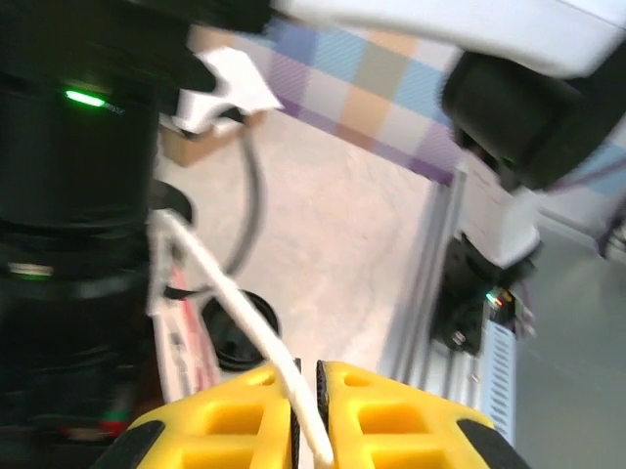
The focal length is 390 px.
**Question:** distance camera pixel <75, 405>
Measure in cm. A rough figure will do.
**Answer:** approximately 13 centimeters

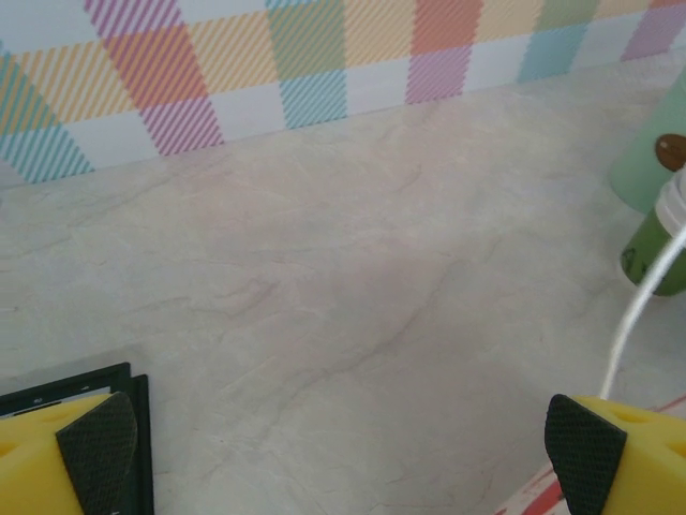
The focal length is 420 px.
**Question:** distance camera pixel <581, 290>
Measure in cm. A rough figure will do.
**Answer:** approximately 44 centimeters

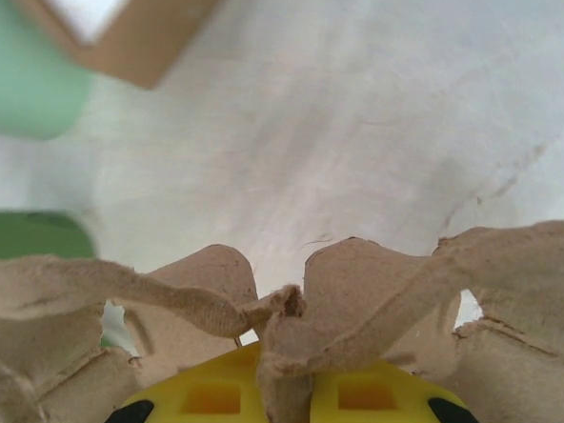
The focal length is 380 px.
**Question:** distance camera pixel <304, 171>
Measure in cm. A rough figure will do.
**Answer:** approximately 21 centimeters

